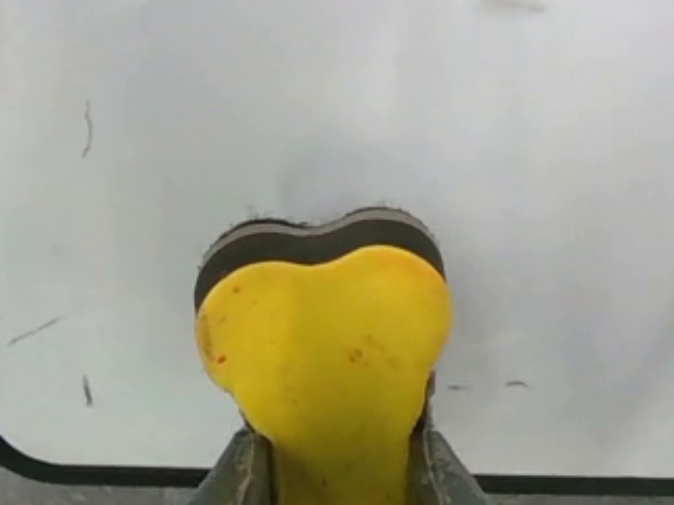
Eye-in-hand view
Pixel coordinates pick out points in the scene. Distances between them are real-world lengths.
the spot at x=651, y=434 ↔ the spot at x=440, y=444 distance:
0.095 m
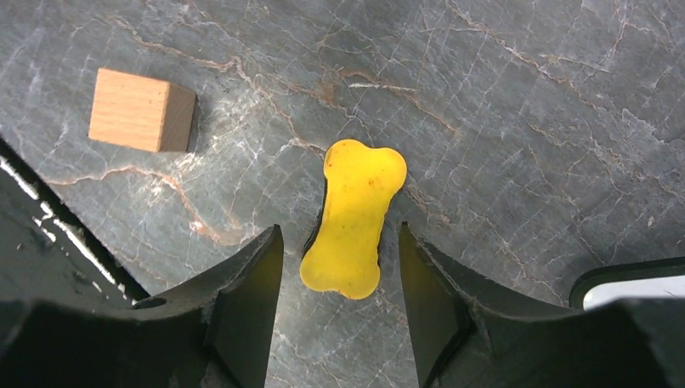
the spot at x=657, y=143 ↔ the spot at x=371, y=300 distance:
0.167 m
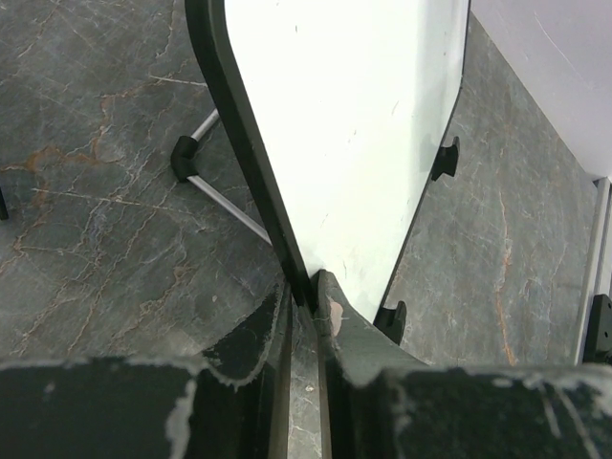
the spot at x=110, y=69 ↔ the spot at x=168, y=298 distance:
0.126 m
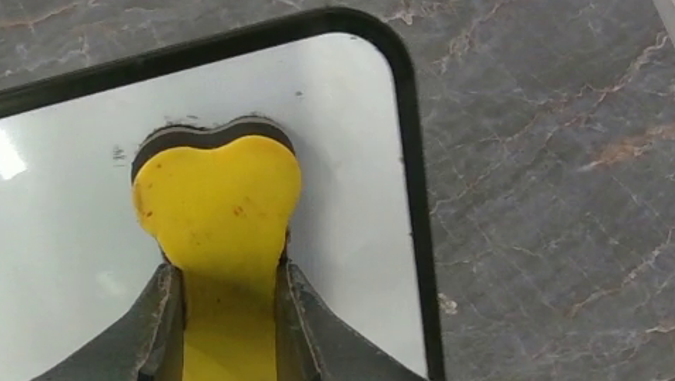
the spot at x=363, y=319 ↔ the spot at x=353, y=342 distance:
0.079 m
